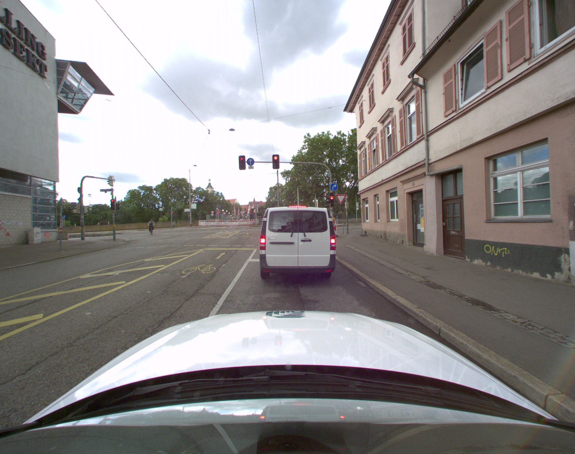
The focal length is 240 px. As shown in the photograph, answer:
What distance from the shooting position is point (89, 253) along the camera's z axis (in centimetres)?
1226

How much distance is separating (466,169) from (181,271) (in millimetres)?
9340

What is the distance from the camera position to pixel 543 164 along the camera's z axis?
5.56 meters

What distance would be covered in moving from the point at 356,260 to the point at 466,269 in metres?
3.02

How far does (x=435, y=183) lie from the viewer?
911cm

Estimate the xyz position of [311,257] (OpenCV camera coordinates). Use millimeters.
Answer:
(552, 703, 5577)

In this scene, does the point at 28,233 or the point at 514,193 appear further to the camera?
the point at 28,233

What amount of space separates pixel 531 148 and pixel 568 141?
896mm

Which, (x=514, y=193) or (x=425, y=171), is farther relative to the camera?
(x=425, y=171)

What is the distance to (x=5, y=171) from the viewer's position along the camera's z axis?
1443cm

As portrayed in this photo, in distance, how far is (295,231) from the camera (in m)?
5.56

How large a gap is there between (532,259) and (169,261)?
34.5 ft

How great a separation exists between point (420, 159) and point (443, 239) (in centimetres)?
338

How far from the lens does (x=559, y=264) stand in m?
5.20

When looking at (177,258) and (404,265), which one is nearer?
(404,265)

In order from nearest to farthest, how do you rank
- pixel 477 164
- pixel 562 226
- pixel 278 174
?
pixel 562 226 < pixel 477 164 < pixel 278 174

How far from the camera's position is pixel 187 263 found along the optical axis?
27.4ft

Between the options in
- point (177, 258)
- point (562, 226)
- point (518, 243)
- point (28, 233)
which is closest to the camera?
point (562, 226)

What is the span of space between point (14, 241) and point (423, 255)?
2369 centimetres

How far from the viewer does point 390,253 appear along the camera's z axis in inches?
386

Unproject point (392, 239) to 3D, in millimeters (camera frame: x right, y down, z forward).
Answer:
(5793, 657, 13242)

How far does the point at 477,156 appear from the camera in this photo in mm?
7142

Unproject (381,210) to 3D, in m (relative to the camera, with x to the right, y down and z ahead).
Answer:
(5.83, -1.04, 14.85)
